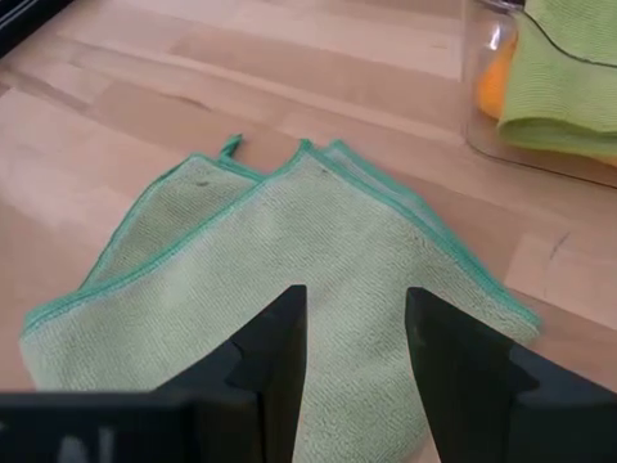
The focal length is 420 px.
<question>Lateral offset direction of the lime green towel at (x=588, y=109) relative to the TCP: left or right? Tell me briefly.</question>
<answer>Measured against the claw, the lime green towel at (x=588, y=109) lies right.</answer>
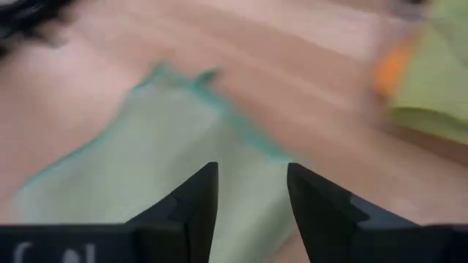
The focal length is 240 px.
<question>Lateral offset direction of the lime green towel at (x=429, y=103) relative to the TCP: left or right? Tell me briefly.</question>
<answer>Measured against the claw, the lime green towel at (x=429, y=103) lies right.</answer>
